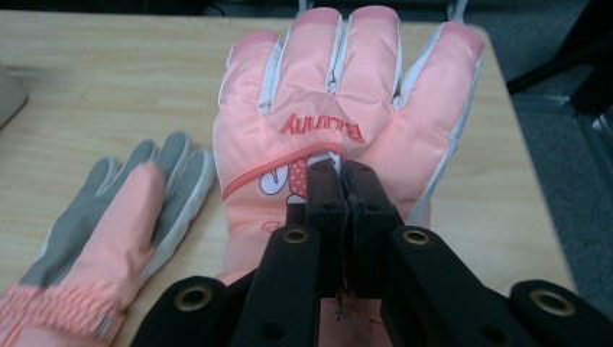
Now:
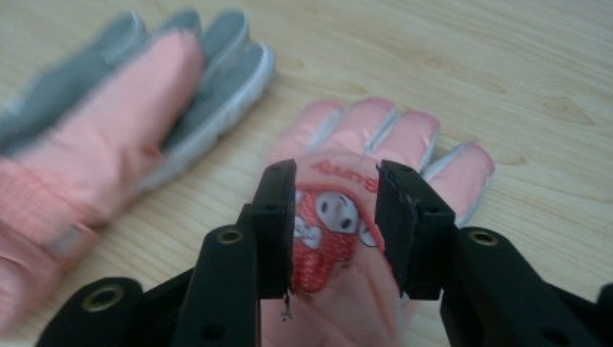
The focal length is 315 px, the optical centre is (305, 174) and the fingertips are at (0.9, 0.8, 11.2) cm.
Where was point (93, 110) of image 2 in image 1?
[100, 234]
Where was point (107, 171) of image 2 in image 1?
[121, 271]
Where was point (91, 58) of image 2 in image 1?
[87, 197]
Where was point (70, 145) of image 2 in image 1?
[91, 262]
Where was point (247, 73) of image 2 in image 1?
[198, 172]
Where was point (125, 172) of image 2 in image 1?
[132, 268]
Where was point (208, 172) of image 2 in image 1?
[189, 249]
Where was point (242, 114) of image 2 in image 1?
[201, 201]
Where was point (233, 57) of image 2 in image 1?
[183, 164]
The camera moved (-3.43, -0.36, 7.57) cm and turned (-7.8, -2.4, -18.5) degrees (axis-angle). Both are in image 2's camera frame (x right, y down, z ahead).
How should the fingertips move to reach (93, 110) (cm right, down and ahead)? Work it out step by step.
In image 1: (100, 234)
Lens distortion: small
Without the rotation = (100, 234) rotated by (7.8, 2.4, 18.5) degrees = (117, 126)
Shift in x = 117 - 93 = 24 px
Pixels from centre = 117 - 305 = -188 px
Depth = (focal length * move right - pixels from centre * move ahead) / shift = (315 * (-3.43) - (-188) * 7.57) / 24 = (-1080.45 - (-1423.16)) / 24 = 342.71 / 24 = 14.3 cm
Right of the camera = (x - centre x) * depth / focal length = (93 - 305) * 14.3 / 315 = -9.6 cm
Down from the camera = (y - centre y) * depth / focal length = (110 - 174) * 14.3 / 315 = -2.9 cm
From the fingertips = (right, down, depth) - fingertips = (-9.6, -2.9, 14.3) - (0.9, 0.8, 11.2) = (-10.5, -3.7, 3.1) cm
Between the fingers? no
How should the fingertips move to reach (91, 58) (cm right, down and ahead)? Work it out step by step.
In image 1: (87, 197)
Lens distortion: small
Without the rotation = (87, 197) rotated by (7.8, 2.4, 18.5) degrees = (114, 87)
Shift in y = 87 - 58 = 29 px
Pixels from centre = 87 - 174 = -87 px
Depth = (focal length * move down - pixels from centre * move ahead) / shift = (315 * (-0.36) - (-87) * 7.57) / 29 = (-113.4 - (-658.59)) / 29 = 545.19 / 29 = 18.8 cm
Right of the camera = (x - centre x) * depth / focal length = (91 - 305) * 18.8 / 315 = -12.8 cm
Down from the camera = (y - centre y) * depth / focal length = (58 - 174) * 18.8 / 315 = -6.9 cm
From the fingertips = (right, down, depth) - fingertips = (-12.8, -6.9, 18.8) - (0.9, 0.8, 11.2) = (-13.7, -7.7, 7.6) cm
Between the fingers? no
